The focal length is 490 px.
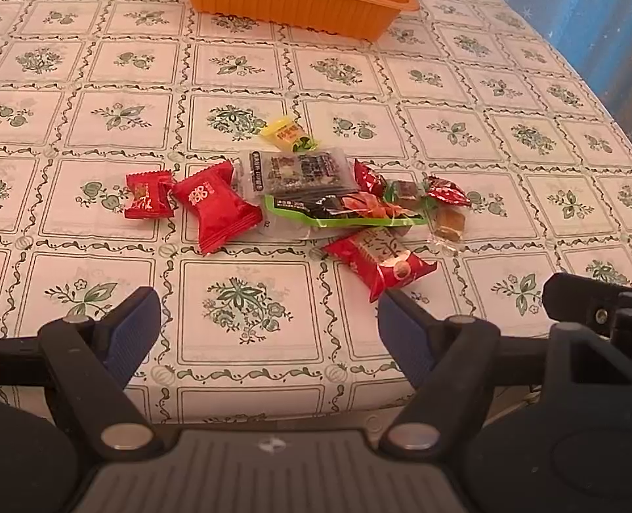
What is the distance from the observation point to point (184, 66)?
43.2 cm

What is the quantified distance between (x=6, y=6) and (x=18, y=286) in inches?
15.54

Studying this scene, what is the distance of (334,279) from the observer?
12.98 inches

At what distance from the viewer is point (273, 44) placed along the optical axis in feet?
1.577

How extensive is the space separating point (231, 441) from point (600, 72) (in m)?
1.438

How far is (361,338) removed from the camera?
1.006ft

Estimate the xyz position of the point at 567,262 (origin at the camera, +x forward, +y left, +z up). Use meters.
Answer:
(0.377, -0.213, -0.012)

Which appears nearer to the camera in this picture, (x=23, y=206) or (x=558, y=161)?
(x=23, y=206)

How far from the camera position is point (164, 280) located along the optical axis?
11.94 inches

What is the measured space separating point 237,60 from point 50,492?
465 mm

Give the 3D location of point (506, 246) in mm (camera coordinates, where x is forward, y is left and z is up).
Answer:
(375, -154, 4)

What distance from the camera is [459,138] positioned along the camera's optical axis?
1.454 ft

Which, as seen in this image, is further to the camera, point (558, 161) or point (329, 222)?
point (558, 161)

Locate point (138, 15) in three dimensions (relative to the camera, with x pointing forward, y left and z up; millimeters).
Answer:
(470, 197, 264)

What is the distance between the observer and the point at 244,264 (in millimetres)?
323

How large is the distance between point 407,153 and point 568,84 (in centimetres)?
32.3

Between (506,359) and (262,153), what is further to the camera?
(262,153)

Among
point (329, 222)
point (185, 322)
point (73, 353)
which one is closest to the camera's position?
point (73, 353)

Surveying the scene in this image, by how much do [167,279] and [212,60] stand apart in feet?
0.828

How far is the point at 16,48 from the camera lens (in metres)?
0.403

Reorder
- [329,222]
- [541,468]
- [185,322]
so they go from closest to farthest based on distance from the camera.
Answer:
[541,468] → [185,322] → [329,222]

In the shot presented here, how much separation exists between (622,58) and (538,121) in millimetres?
912

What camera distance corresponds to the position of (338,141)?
1.344ft
